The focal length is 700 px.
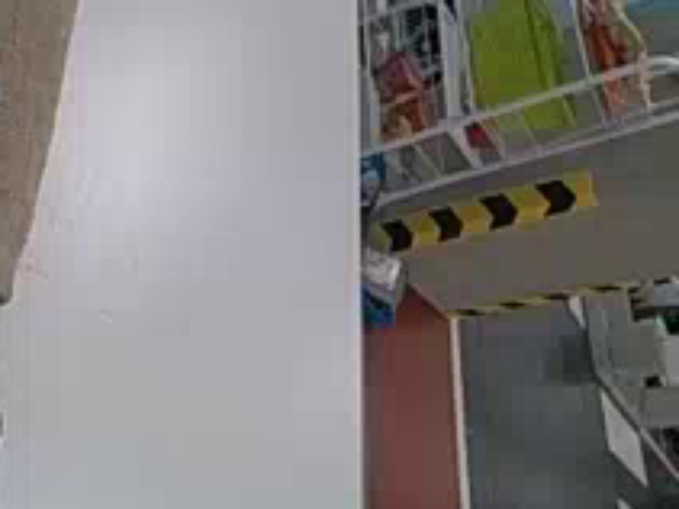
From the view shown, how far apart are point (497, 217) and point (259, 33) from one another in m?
2.003

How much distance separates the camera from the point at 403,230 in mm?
2605

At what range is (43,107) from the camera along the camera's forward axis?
0.998ft

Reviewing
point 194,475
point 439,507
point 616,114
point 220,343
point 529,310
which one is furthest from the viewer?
point 529,310

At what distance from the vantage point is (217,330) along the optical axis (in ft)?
1.358

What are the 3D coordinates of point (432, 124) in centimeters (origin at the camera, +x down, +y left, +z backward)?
(-36.6, -25.3, -199.9)

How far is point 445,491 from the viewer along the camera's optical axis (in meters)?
2.844

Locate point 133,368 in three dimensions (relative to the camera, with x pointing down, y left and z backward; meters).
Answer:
(0.058, 0.106, -0.347)

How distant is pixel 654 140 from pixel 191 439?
7.097 feet

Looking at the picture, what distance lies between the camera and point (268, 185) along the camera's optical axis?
50.6 centimetres

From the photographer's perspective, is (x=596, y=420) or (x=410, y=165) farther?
(x=596, y=420)

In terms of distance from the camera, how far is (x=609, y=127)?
6.263 ft

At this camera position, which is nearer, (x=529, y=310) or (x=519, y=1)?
(x=519, y=1)

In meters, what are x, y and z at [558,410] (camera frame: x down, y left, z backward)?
(1.065, -1.470, -4.939)

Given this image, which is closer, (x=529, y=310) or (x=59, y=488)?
(x=59, y=488)

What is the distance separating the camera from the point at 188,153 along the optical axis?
43.0 cm

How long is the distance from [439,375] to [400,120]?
1467 millimetres

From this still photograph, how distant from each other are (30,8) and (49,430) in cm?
19.5

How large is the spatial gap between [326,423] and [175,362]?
160 millimetres

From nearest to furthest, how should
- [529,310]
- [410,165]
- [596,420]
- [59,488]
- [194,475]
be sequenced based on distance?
[59,488] → [194,475] → [410,165] → [529,310] → [596,420]

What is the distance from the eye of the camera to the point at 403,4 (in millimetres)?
2390

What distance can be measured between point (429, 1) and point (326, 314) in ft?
6.853

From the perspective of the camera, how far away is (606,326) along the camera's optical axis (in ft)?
22.448
